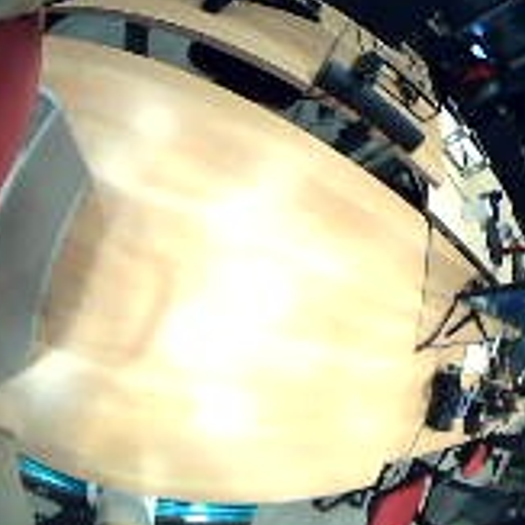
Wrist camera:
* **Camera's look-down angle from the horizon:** 68°
